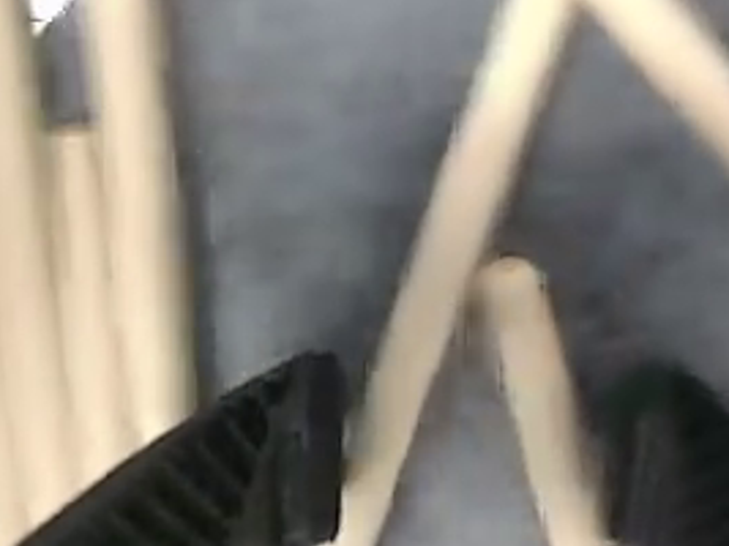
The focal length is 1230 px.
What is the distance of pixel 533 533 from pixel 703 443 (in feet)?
0.09

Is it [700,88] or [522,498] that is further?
[522,498]

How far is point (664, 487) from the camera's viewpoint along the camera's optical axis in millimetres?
107

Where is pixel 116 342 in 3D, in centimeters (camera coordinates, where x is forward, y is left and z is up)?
(12.2, 2.4, -0.7)

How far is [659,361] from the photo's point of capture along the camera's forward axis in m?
0.12

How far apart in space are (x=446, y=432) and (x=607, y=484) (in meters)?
0.02

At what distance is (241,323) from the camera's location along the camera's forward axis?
12.4 centimetres

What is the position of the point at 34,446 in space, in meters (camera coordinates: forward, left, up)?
(0.127, 0.033, -0.017)

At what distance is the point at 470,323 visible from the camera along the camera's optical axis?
0.12 meters

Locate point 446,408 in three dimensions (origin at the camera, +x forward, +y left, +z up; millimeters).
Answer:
(126, -8, -14)

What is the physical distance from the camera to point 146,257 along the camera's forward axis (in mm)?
117

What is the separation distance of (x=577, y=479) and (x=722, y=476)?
22 millimetres

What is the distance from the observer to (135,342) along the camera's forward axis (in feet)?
0.40

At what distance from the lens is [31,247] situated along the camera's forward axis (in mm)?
119

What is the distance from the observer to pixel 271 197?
119 mm

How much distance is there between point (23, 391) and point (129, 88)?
0.109ft

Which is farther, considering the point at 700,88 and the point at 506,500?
the point at 506,500

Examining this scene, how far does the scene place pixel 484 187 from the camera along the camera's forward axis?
0.12 metres
